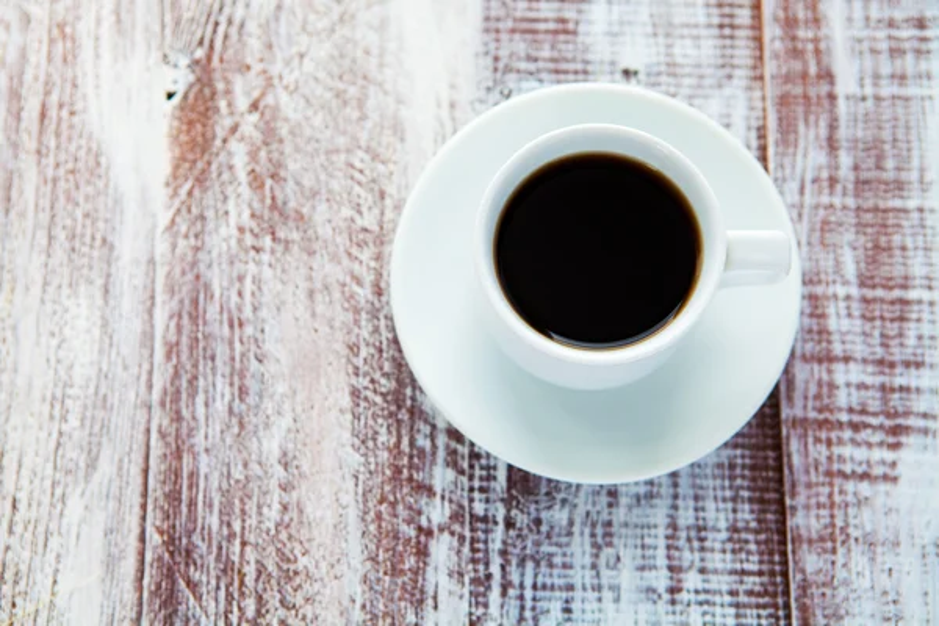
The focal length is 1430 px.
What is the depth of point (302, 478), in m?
0.539
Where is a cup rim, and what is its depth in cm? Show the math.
Location: (700, 208)
Endpoints: (481, 212), (722, 271)
Size in pixels = sqrt((722 - 481)^2 + (271 - 212)^2) = 248 px
Actual size: about 7.9 cm
Depth = focal length * actual size / size in pixels = 1430 * 7.9 / 248 = 45.6 cm
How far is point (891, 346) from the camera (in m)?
0.541
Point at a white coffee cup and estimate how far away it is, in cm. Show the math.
Location: (711, 277)
Endpoints: (482, 293), (783, 233)
Size in pixels = sqrt((783 - 482)^2 + (293 - 233)^2) = 307 px
Actual size: about 9.8 cm
Depth = focal length * actual size / size in pixels = 1430 * 9.8 / 307 = 45.6 cm
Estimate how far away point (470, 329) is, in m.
0.502
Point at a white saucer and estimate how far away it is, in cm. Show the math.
Location: (561, 413)
Endpoints: (410, 201), (758, 407)
Size in pixels = sqrt((758 - 410)^2 + (407 - 201)^2) = 404 px
Actual size: about 14.1 cm
Depth = focal length * actual size / size in pixels = 1430 * 14.1 / 404 = 49.9 cm
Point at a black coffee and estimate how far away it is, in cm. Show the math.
Location: (597, 251)
Endpoints: (495, 248), (700, 252)
Size in pixels = sqrt((700 - 495)^2 + (252 - 248)^2) = 205 px
Actual size: about 6.9 cm
Depth = focal length * actual size / size in pixels = 1430 * 6.9 / 205 = 48.1 cm
